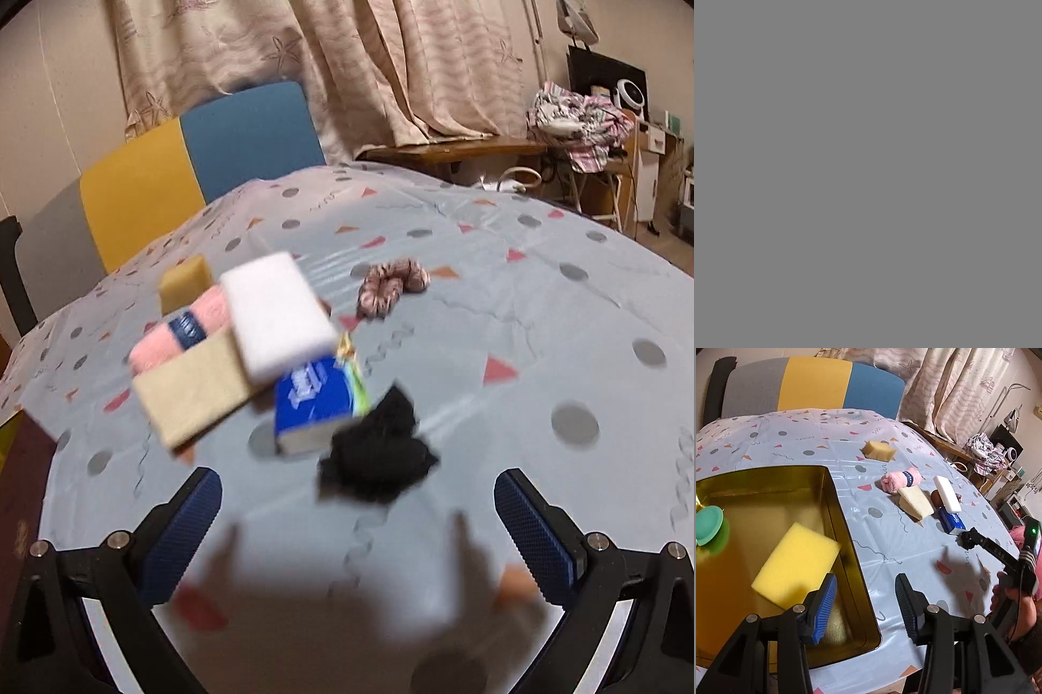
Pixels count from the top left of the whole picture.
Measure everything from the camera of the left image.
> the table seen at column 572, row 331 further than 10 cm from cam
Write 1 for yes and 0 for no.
1
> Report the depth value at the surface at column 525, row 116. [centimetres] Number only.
107.0
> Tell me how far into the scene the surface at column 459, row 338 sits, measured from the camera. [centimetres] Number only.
22.7
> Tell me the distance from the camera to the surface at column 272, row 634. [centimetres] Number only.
10.2
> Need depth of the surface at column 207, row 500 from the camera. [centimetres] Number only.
9.4
